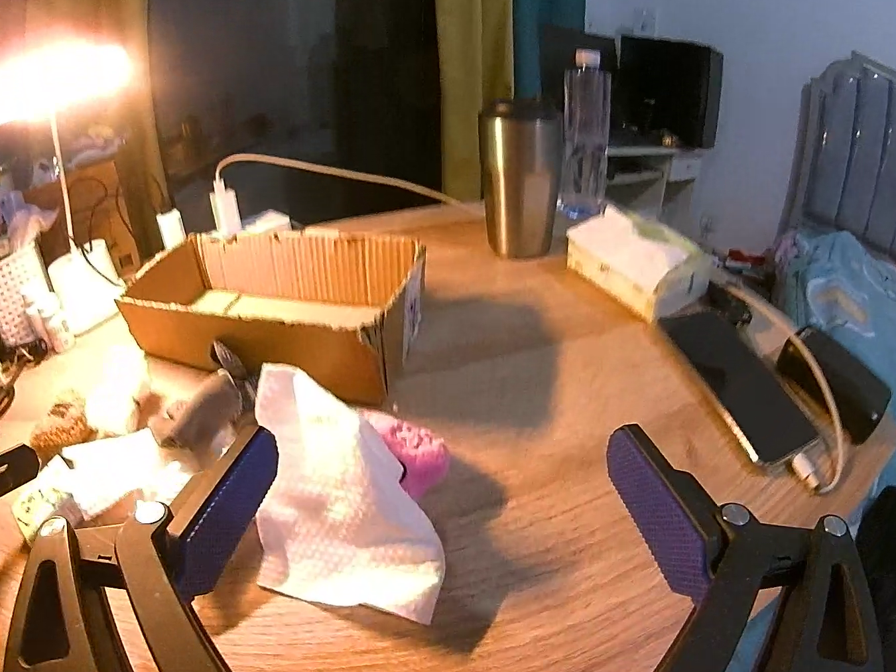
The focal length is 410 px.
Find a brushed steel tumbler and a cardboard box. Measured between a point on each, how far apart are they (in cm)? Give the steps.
Brushed steel tumbler: at (519, 130), depth ≈ 35.4 cm
Cardboard box: at (331, 304), depth ≈ 36.9 cm
Difference across the image ≈ 23.9 cm
Depth difference = 36.9 − 35.4 = 1.5 cm
Total distance = √(difference across the image² + depth difference²) = √(23.9² + 1.5²) = 23.9 cm
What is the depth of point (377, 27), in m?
0.78
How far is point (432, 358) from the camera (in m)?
0.30
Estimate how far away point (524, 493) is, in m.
0.20
